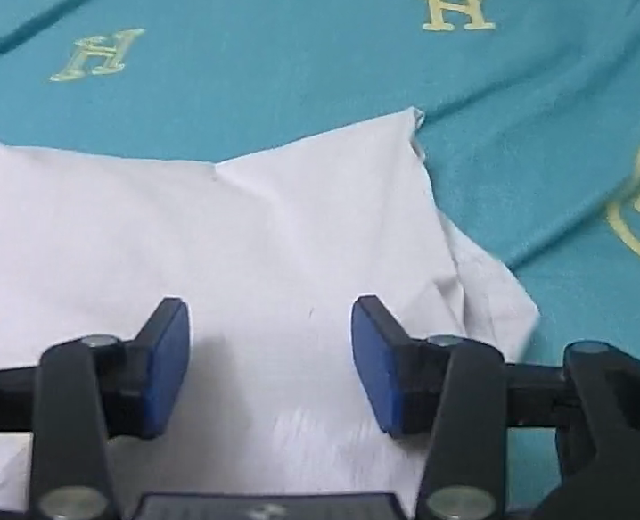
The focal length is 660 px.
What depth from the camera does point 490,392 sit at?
0.086 m

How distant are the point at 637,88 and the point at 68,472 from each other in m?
0.330

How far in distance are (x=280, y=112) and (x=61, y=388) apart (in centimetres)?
23.6

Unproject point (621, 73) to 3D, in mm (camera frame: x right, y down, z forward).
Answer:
(163, -94, 320)

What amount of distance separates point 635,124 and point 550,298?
4.76 inches

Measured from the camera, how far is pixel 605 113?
0.296 meters

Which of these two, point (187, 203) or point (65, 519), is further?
point (187, 203)

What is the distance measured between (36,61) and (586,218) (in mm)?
309

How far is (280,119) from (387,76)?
6.0cm

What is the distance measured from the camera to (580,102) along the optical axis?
30.3cm

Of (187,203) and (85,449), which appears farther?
(187,203)

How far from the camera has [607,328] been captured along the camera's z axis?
0.733 ft

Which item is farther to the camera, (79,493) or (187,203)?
(187,203)

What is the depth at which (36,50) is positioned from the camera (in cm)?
36.2

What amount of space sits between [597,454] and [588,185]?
0.732 feet

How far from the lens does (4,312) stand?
0.169 metres

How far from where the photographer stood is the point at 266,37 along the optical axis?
13.69 inches

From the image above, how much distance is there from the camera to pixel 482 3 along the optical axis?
1.194 ft

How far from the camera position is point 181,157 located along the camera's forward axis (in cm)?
28.7

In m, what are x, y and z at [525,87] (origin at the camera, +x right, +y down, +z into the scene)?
(0.103, -0.082, 0.310)

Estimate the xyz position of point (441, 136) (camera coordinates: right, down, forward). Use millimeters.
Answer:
(54, -53, 286)
